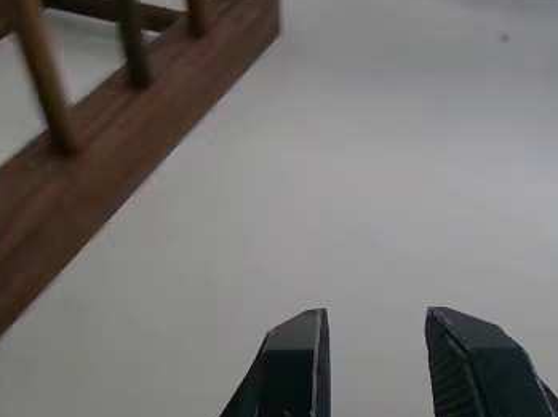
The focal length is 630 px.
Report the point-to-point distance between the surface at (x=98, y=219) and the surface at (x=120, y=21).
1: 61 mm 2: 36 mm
1

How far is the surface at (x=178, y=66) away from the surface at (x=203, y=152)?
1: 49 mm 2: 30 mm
2

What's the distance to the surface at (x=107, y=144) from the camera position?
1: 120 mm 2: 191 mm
2

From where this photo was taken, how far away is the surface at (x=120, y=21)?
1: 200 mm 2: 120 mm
1

